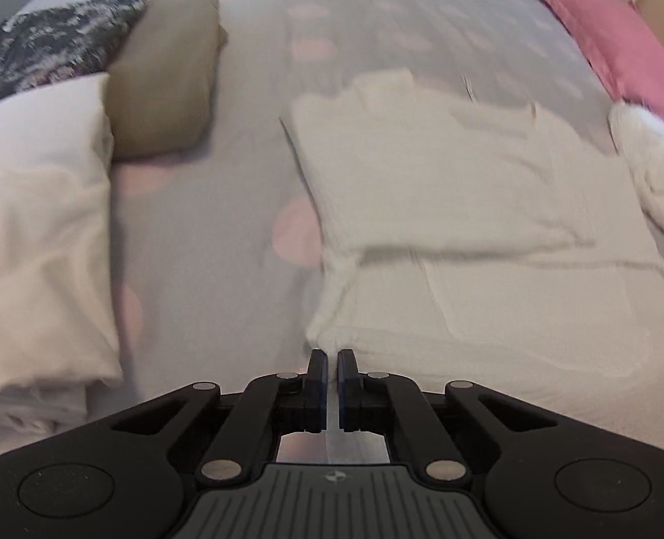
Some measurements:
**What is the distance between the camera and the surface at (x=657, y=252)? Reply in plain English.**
The depth is 366 mm.

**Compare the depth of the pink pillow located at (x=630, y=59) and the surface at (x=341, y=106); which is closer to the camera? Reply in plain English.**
The surface at (x=341, y=106), by the look of it.

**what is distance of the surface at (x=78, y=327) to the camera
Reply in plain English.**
Close to 184 mm.

